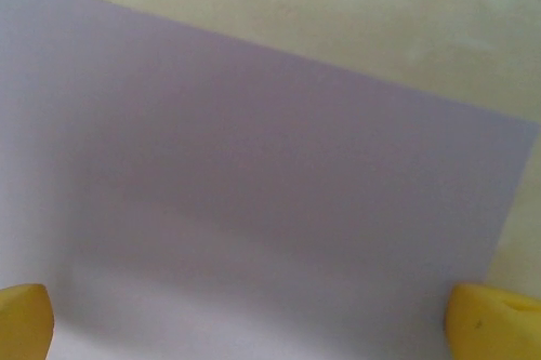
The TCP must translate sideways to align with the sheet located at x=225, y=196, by 0.2 inches left.
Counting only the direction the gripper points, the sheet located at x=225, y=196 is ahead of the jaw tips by 0.6 inches.
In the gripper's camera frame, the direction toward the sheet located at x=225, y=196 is up.
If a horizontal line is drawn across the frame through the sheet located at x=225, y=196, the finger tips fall below it.
